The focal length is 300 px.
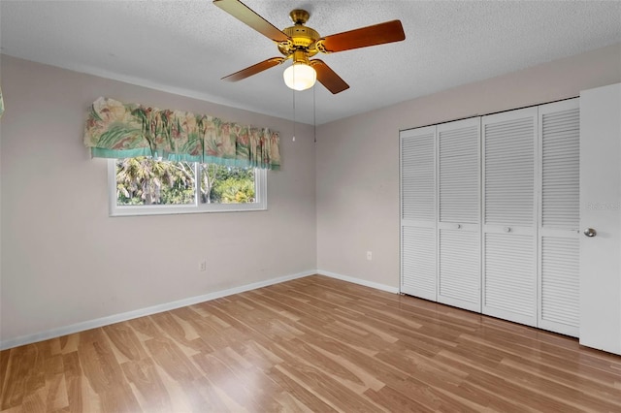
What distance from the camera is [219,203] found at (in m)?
3.70

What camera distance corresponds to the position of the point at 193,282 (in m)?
3.43

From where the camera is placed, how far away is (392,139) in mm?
3746

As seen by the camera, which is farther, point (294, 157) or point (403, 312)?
point (294, 157)

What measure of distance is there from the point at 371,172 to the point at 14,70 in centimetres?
366

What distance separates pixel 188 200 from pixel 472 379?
314 cm

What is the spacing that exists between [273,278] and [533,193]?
3.17 metres

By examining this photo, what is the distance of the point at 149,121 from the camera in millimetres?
3004

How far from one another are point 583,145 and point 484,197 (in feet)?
2.81

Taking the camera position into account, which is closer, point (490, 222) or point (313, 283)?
point (490, 222)

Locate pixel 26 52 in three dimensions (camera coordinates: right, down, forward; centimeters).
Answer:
(-227, -123, 237)

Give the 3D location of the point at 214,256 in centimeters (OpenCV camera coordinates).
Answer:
(-116, 61, 361)

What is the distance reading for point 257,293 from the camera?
149 inches

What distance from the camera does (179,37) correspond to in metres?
2.17

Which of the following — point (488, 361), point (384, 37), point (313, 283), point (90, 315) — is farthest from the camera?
point (313, 283)

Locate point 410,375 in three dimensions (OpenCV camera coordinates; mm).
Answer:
(678, 1143, 2002)

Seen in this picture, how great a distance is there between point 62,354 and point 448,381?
286cm

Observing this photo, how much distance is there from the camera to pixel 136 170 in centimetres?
307

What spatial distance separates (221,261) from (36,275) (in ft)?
5.52

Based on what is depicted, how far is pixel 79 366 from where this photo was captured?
214 cm

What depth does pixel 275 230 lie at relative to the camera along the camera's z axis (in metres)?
4.21

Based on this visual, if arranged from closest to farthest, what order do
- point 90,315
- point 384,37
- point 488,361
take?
point 384,37, point 488,361, point 90,315

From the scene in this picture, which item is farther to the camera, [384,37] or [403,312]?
[403,312]
